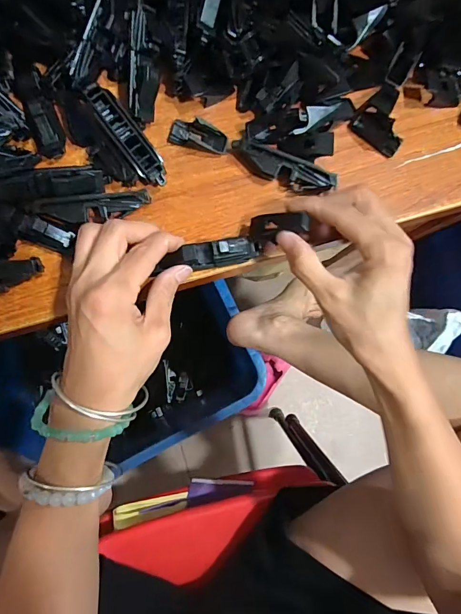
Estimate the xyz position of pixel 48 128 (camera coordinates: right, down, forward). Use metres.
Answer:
(-0.124, -0.122, 0.259)

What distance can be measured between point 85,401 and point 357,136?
0.276 meters

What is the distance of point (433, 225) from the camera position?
2.200ft

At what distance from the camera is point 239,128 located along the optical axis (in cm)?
28.9

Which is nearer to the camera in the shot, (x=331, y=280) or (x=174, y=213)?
(x=331, y=280)

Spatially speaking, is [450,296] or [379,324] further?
[450,296]

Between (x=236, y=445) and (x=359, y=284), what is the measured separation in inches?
27.54

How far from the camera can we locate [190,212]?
0.917ft

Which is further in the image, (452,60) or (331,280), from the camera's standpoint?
(452,60)

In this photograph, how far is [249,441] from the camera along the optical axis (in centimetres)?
85.1

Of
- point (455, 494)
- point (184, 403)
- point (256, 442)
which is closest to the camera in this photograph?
point (455, 494)

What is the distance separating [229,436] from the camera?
85.2 cm

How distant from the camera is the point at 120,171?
0.264m

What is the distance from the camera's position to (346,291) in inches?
9.24

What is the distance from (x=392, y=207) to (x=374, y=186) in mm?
22

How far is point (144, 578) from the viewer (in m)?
0.385

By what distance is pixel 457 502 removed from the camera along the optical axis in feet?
0.859

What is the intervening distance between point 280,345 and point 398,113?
0.920 feet

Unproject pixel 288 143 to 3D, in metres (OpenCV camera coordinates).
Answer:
(0.043, -0.122, 0.284)

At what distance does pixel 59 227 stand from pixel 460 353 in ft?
2.426

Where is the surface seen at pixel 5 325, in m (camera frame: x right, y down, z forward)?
(-0.153, 0.012, 0.259)

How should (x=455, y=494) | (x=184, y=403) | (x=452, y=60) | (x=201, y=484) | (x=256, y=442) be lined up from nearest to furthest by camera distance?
1. (x=455, y=494)
2. (x=452, y=60)
3. (x=201, y=484)
4. (x=184, y=403)
5. (x=256, y=442)

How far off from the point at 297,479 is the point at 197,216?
0.446 m
